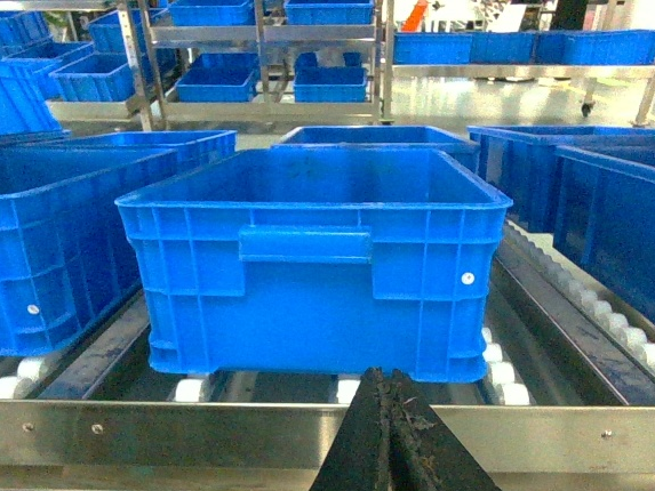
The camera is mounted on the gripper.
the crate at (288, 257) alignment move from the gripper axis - 5 cm to the left, 9 cm down
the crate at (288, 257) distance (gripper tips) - 26 cm
